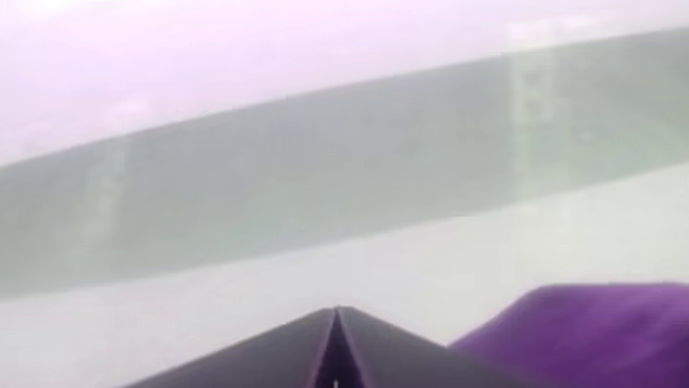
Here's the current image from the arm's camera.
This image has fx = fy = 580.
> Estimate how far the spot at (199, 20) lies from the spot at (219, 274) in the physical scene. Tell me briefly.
Best guess: 0.157 m.
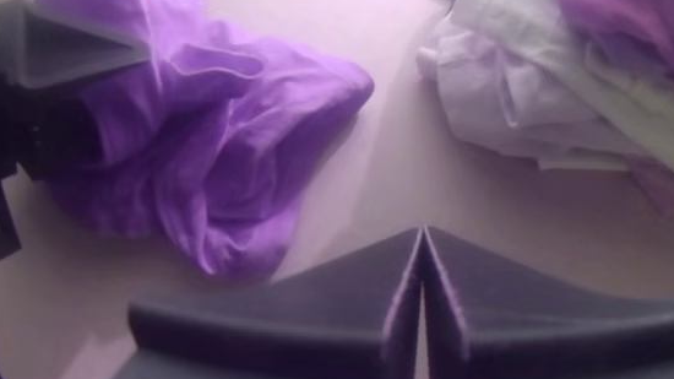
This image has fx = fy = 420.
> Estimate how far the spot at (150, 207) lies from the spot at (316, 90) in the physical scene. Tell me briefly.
Best guess: 0.143 m.
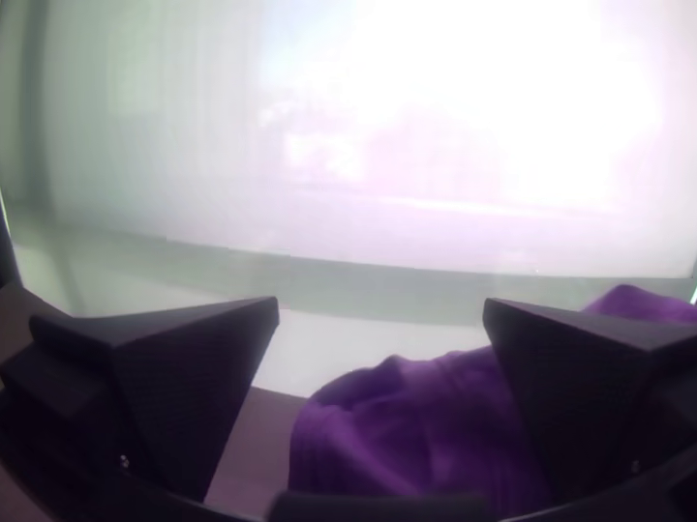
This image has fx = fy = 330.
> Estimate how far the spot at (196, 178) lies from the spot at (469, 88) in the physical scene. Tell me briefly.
Best guess: 0.381 m.
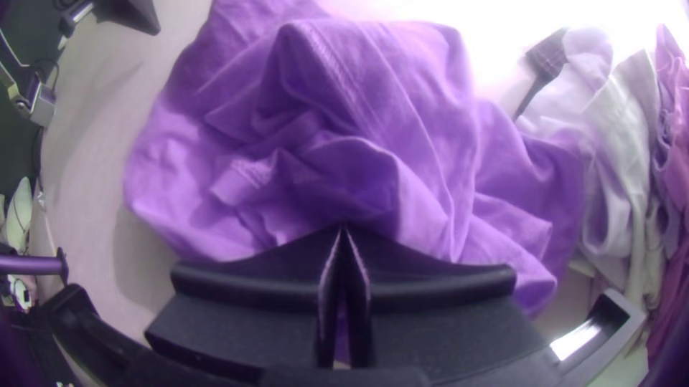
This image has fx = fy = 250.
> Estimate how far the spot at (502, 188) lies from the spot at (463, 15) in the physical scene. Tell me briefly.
Best guess: 0.183 m.
